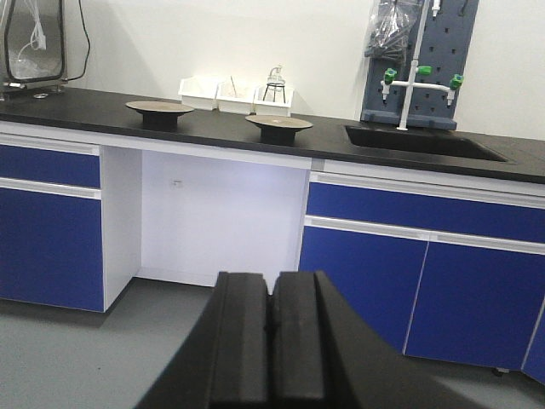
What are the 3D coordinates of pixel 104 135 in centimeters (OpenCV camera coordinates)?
(-52.2, -17.1, 131.7)

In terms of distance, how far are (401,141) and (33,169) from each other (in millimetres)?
1369

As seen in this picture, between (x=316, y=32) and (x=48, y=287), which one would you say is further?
(x=316, y=32)

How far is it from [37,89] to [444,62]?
171.4cm

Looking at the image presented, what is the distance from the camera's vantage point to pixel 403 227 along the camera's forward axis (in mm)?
1329

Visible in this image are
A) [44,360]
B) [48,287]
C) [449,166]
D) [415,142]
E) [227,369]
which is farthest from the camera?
[415,142]

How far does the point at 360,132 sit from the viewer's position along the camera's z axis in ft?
5.76

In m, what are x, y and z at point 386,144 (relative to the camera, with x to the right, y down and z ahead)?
(0.474, -0.193, 1.757)

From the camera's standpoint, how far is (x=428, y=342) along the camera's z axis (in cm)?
143.5

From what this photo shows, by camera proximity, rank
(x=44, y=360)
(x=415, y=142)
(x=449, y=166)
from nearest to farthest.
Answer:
(x=449, y=166) < (x=44, y=360) < (x=415, y=142)

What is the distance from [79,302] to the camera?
1.52 metres

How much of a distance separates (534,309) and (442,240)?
1.254 ft

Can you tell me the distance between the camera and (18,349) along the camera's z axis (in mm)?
1429

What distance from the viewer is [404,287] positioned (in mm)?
1388

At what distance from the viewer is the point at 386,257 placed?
136.4 centimetres

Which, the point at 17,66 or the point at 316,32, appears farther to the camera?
the point at 316,32

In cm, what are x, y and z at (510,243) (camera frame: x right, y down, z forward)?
(73.5, 16.2, 131.3)

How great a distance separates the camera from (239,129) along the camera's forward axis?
145.4 cm

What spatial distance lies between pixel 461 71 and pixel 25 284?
75.96 inches

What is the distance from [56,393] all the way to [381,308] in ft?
3.42

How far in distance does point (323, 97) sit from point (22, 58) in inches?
48.71

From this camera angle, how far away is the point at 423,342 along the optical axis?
4.712 feet

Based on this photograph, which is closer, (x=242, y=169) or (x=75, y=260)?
(x=75, y=260)
